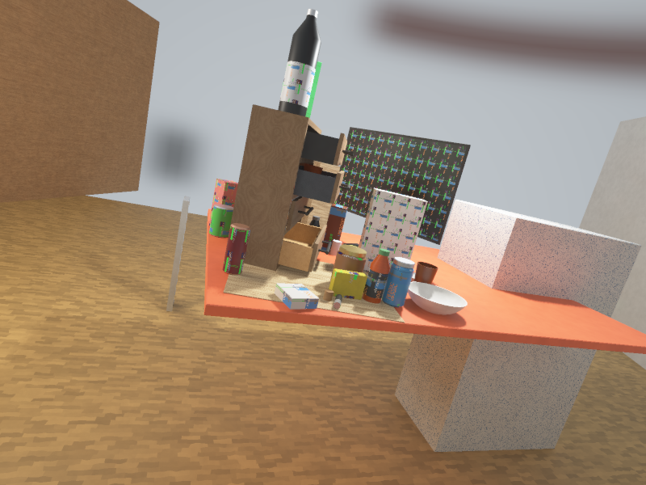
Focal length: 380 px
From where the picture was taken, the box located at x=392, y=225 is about 136 cm away.
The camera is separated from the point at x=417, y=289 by 121 cm.
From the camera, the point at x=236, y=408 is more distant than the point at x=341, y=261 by 64 cm.
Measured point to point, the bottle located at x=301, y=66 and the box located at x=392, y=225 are 60 cm apart.
